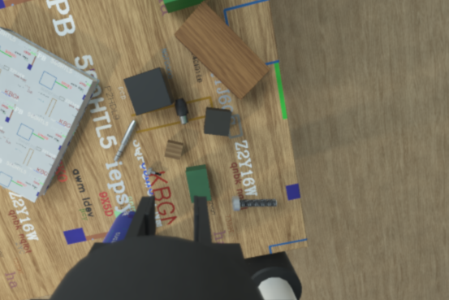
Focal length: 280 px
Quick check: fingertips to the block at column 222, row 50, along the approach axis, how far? 22.1 centimetres ahead.
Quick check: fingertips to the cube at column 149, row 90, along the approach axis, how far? 20.8 centimetres ahead.
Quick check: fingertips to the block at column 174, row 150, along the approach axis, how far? 23.9 centimetres ahead.
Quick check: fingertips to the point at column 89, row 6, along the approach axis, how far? 25.8 centimetres ahead.
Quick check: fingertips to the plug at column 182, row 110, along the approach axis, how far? 23.9 centimetres ahead.
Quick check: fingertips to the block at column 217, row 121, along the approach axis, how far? 22.2 centimetres ahead.
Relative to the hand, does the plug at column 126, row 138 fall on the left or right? left
